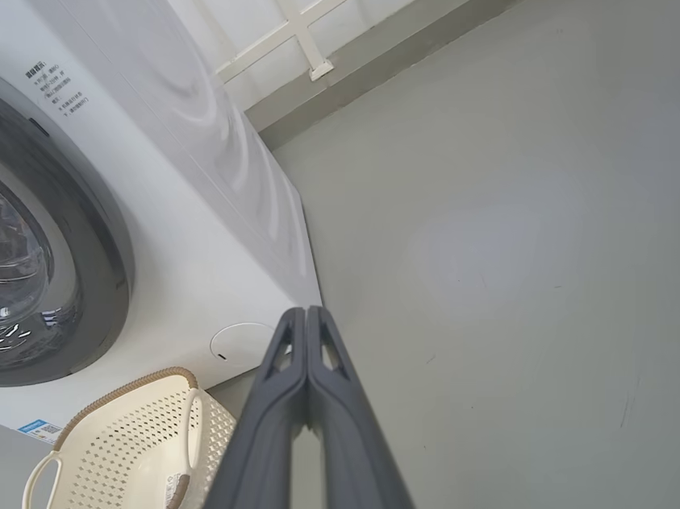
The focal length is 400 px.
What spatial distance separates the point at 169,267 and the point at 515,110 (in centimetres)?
66.3

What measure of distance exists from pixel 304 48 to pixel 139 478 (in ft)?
3.42

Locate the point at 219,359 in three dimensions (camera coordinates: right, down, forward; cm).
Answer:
(-18.3, 16.1, 58.2)

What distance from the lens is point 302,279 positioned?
1.939ft

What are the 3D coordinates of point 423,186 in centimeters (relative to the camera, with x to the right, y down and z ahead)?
(14.8, -12.2, 73.5)

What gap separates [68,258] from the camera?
1.244 feet

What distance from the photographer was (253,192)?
56.0 centimetres

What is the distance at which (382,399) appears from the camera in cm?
50.4

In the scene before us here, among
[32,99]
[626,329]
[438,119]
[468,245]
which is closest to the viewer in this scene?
[32,99]

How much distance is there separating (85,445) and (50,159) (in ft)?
1.56

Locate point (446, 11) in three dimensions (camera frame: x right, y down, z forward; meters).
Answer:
(0.260, -0.597, 0.992)

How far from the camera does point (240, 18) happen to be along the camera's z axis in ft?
3.27

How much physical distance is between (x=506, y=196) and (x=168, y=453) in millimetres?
666

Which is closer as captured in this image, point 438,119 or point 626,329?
point 626,329

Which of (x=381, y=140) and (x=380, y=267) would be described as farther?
(x=381, y=140)

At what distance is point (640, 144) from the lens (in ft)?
1.90

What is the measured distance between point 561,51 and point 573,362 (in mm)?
655

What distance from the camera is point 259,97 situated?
1.16 m

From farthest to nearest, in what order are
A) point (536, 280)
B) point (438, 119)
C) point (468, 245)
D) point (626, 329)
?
1. point (438, 119)
2. point (468, 245)
3. point (536, 280)
4. point (626, 329)

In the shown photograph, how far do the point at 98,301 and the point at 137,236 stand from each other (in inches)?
3.37

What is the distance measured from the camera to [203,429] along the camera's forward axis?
1.470ft

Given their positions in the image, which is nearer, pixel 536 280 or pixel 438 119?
pixel 536 280

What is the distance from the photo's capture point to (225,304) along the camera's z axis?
50.7cm
